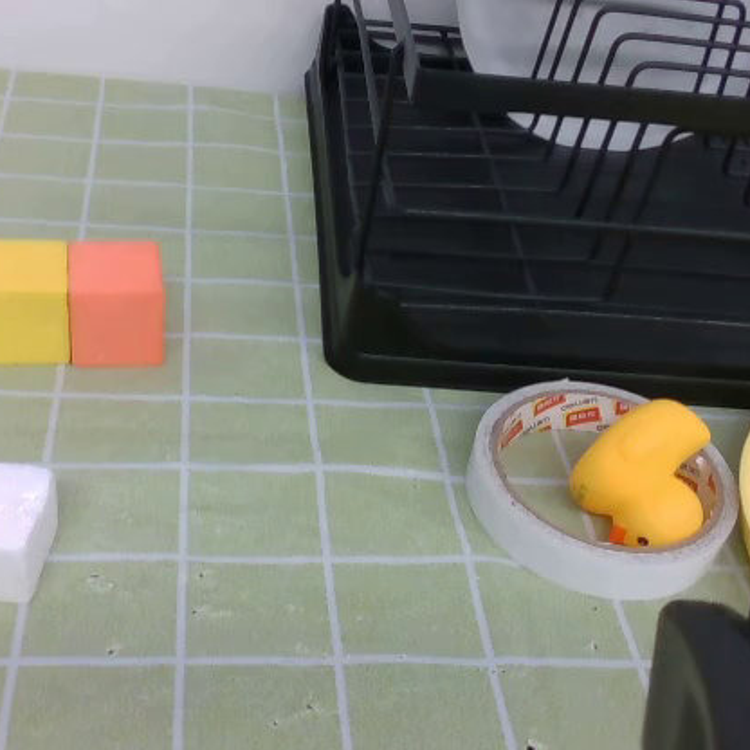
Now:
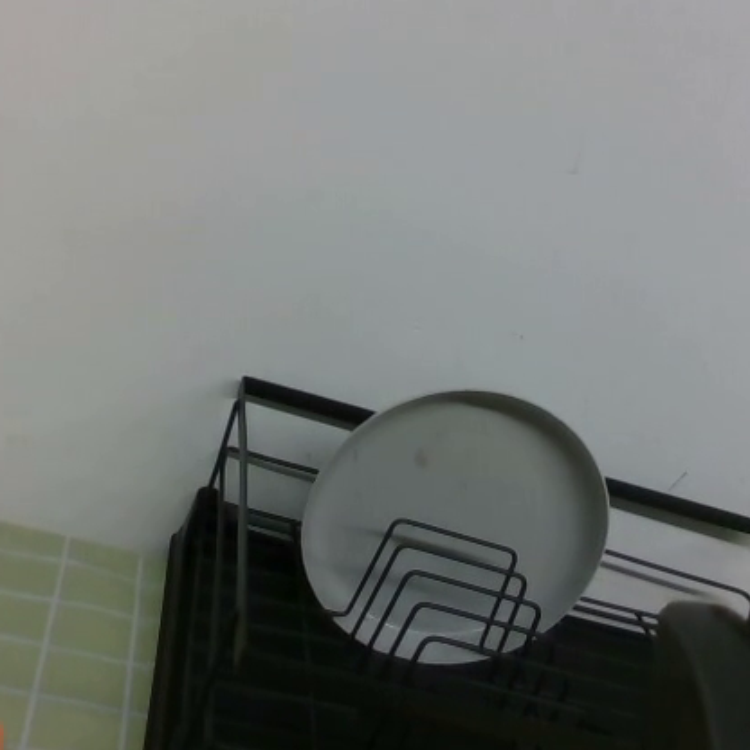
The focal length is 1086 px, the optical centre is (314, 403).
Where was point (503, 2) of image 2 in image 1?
out of view
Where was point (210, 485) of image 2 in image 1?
[337, 1]
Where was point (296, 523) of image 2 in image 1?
[448, 29]
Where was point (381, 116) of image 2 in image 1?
out of view
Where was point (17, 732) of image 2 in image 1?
[178, 266]
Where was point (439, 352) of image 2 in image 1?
out of view
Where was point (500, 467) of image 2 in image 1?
out of view
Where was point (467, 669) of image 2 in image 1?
[674, 149]
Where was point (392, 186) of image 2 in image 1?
out of view
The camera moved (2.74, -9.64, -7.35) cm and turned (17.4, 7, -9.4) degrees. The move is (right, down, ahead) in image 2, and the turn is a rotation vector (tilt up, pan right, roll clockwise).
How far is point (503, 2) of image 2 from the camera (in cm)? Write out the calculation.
Match in image 1: out of view, so can't triangulate
Depth ≈ 62.3 cm
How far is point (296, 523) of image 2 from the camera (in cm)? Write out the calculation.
Match in image 1: (448, 29)
Lens distortion: small
Without the rotation = (448, 29) rotated by (-17.4, -7, 9.4) degrees = (340, 388)
Parallax in y = 388 − 523 = -135 px
Pixels from centre = 388 − 403 = -15 px
Depth = (focal length × move down − pixels from centre × move ahead) ÷ parallax = (1086 × (-9.64) − (-15) × (-7.35)) ÷ (-135) = (-10469.04 − 110.25) ÷ (-135) = -10579.29 ÷ (-135) = 78.4 cm
